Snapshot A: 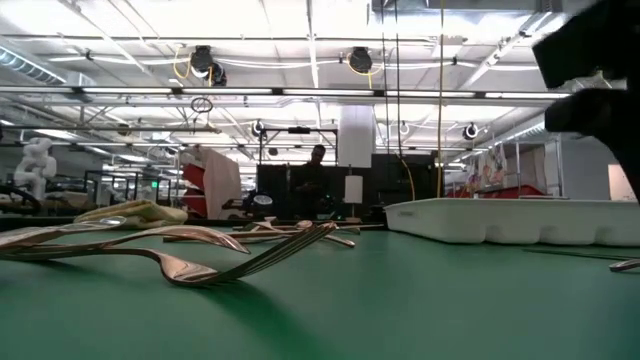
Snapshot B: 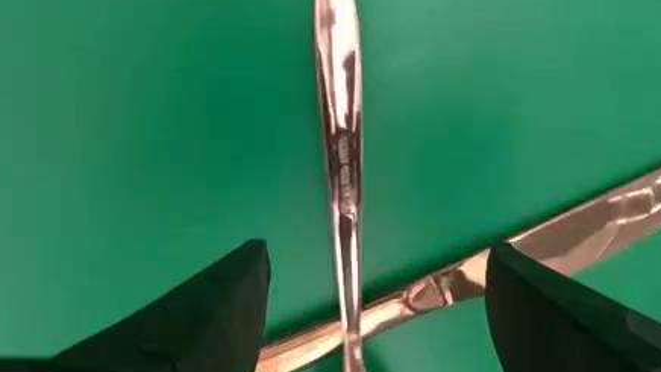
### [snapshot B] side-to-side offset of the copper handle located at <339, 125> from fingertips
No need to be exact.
left: 8 mm

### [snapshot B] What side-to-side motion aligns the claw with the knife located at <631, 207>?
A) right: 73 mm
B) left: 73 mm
A

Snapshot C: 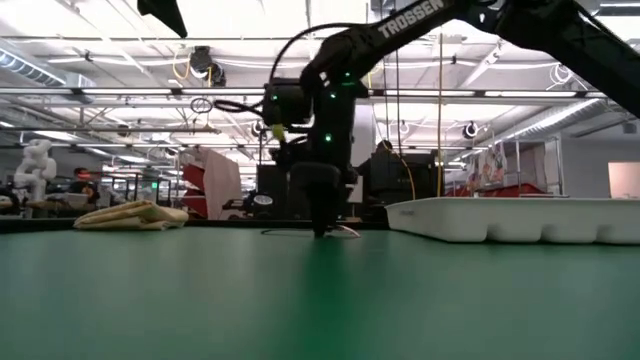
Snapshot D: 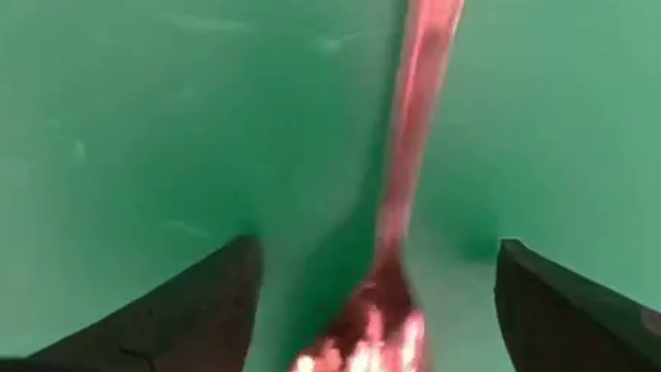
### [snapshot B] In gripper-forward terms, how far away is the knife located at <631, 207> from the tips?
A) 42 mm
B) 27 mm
B

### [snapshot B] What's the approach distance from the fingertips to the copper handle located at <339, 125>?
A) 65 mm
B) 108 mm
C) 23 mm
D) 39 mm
C

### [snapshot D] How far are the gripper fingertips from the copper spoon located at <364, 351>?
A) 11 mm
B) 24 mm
B

